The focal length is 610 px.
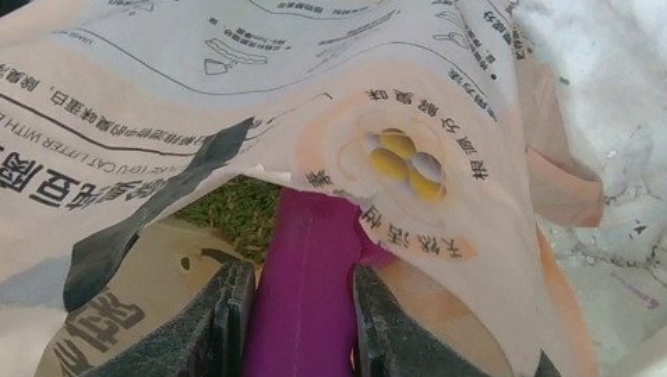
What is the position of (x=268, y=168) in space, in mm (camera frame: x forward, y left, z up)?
(152, 16, 5)

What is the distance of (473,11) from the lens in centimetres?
19.2

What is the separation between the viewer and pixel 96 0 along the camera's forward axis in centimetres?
22.2

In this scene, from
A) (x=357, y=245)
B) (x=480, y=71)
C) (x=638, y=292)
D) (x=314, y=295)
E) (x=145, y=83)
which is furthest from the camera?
(x=638, y=292)

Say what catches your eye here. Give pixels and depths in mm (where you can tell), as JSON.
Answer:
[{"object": "magenta scoop", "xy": [306, 321], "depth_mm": 113}, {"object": "little green litter", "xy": [244, 210]}]

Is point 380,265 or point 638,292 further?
point 638,292

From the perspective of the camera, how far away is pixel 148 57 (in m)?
0.205

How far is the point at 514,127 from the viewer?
0.544ft

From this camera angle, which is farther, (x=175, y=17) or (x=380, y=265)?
(x=175, y=17)

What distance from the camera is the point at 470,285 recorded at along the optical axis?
0.456 feet

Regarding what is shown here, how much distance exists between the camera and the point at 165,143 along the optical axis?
18.6 centimetres

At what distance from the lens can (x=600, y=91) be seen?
0.277 meters

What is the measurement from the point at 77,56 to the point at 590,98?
218 millimetres

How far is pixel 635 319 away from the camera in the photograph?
0.990 feet

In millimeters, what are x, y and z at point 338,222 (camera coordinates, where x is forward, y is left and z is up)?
(147, -1, -8)

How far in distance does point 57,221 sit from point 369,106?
0.095 meters

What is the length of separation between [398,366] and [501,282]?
67 millimetres

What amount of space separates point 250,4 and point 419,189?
122 mm
